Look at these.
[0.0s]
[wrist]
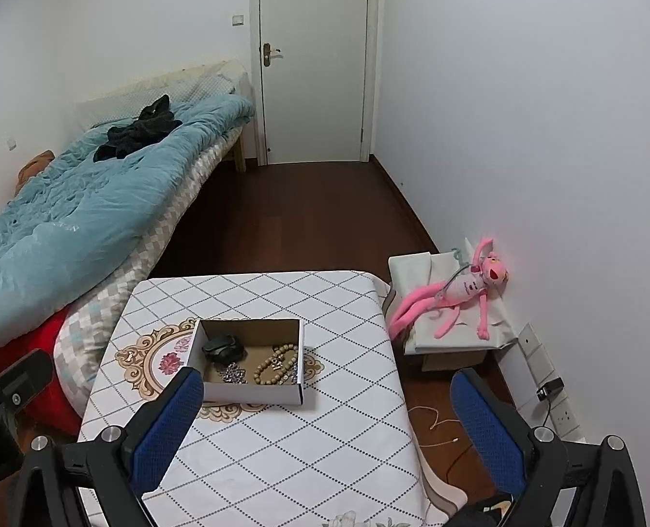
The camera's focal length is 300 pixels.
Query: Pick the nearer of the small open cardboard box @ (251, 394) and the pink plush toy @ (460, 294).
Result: The small open cardboard box, by the look of it.
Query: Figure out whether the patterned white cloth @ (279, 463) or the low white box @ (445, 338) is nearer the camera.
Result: The patterned white cloth is in front.
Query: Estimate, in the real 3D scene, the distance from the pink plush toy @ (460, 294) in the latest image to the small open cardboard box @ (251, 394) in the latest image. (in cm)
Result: Roughly 73.1 centimetres in a straight line.
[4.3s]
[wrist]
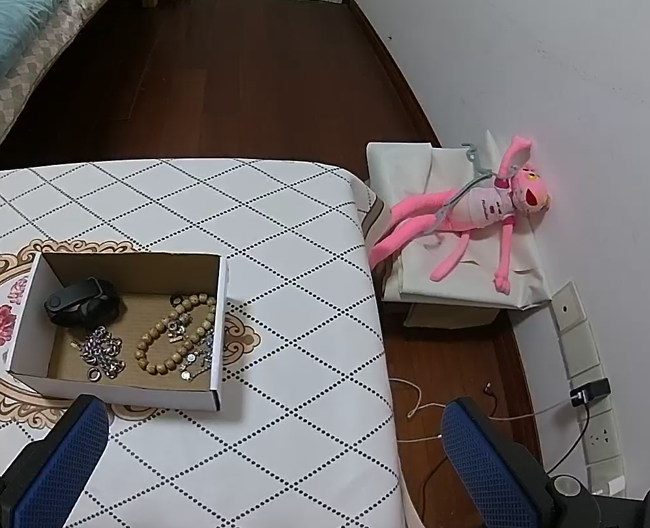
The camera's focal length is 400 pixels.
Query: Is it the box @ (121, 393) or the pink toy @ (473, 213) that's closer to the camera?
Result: Pretty sure it's the box.
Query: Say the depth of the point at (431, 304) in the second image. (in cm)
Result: 77.2 centimetres or so.
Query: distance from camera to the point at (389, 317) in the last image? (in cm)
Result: 90.2 centimetres from the camera.
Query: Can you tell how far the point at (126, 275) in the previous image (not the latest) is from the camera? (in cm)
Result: 64.3 centimetres from the camera.
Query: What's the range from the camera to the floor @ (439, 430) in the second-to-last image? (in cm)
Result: Approximately 75.3 centimetres.
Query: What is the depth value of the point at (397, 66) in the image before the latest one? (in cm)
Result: About 151.1 centimetres from the camera.
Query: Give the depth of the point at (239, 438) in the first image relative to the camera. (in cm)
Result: Estimated at 36.9 centimetres.
